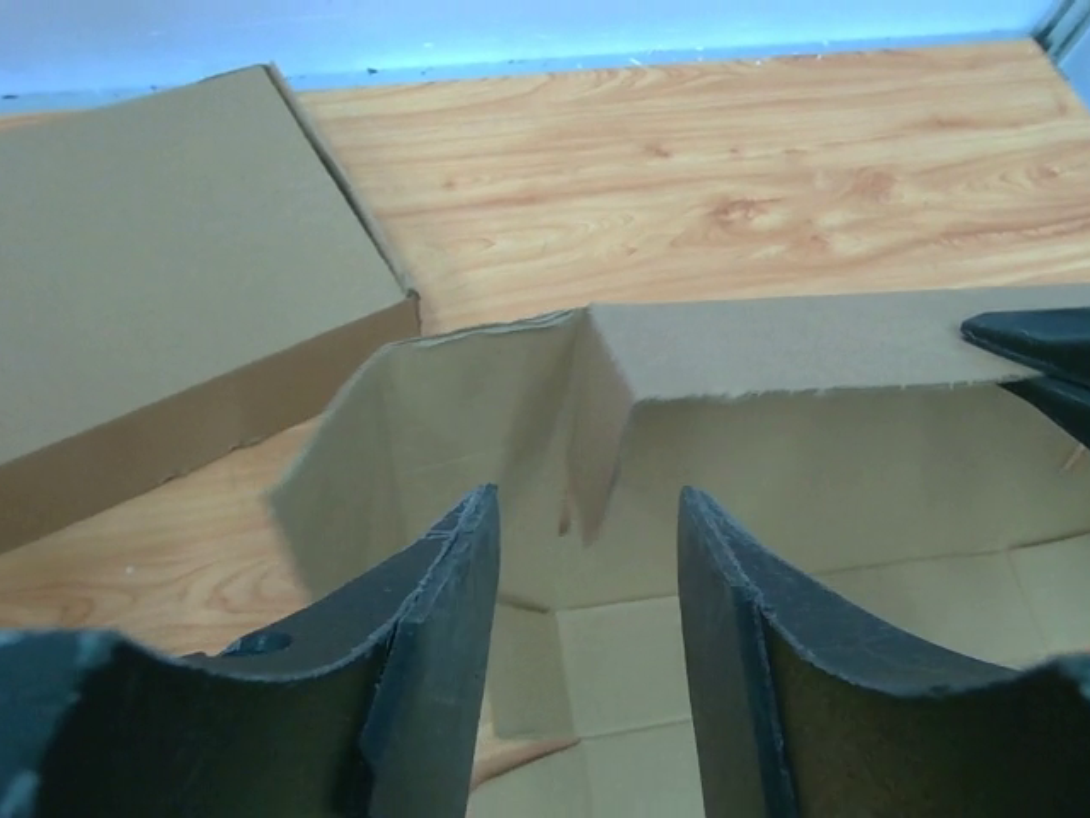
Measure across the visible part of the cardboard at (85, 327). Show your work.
True size ~ 19.4 cm
Edges: (4, 131), (151, 487)
Size in the image = sqrt((151 - 4)**2 + (487 - 131)**2) = 385 px
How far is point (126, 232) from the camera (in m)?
0.35
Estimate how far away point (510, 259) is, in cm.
45.3
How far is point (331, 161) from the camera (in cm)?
38.6
